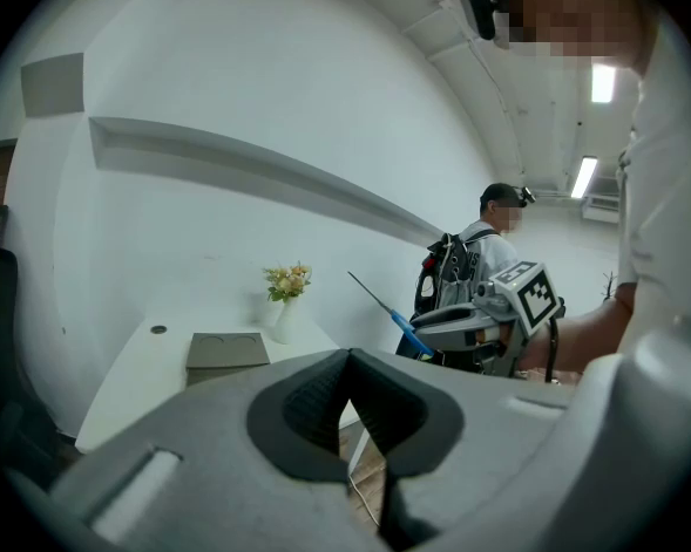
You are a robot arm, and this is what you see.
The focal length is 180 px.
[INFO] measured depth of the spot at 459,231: 153.2 centimeters
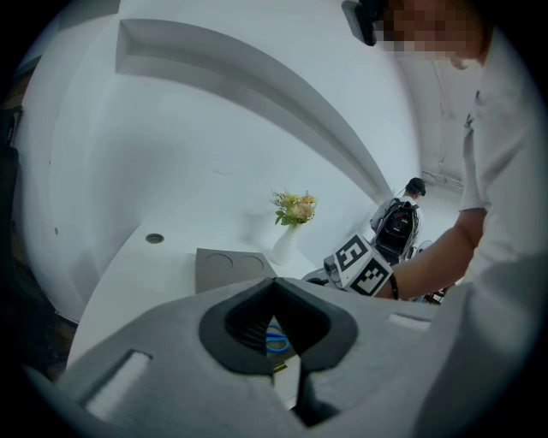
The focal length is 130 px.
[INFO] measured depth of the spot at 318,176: 73.3 centimeters
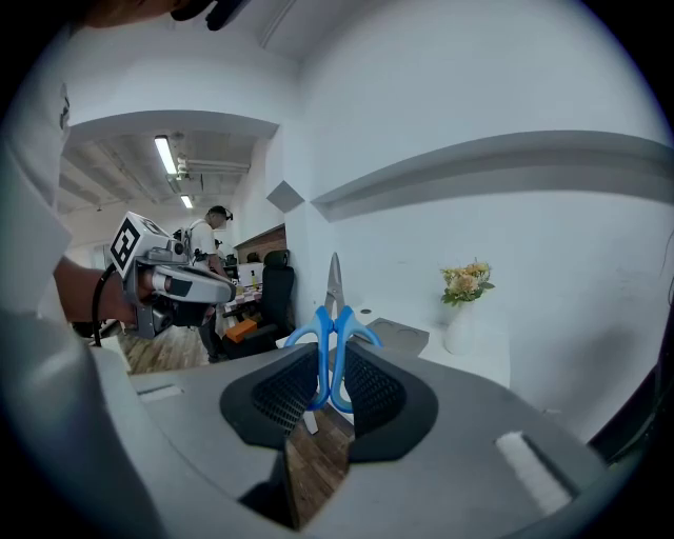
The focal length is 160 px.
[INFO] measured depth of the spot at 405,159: 53.5 centimeters
